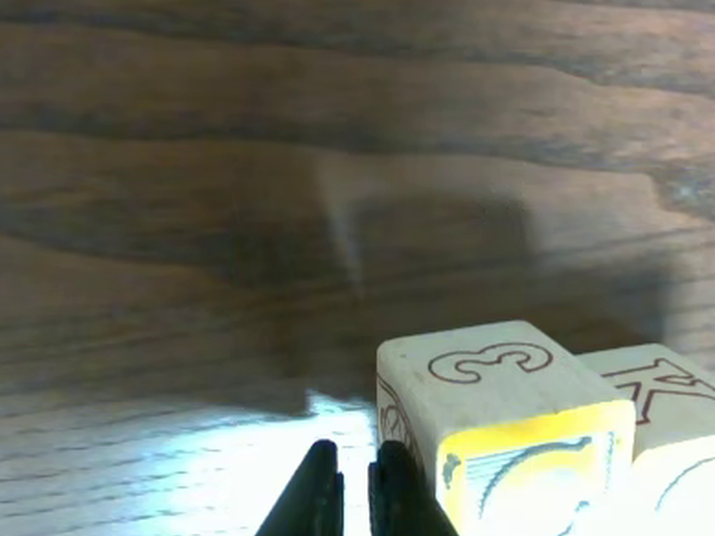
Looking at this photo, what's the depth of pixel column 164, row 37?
8.3 cm.
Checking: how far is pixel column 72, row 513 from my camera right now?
10.0 cm.
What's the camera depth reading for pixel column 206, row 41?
8.4 cm.
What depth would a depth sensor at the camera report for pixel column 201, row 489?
10.5 cm.
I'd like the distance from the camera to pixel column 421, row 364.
9.5 cm.
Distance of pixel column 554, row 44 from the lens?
9.7 cm.
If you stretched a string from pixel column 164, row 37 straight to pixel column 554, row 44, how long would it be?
6.1 cm.
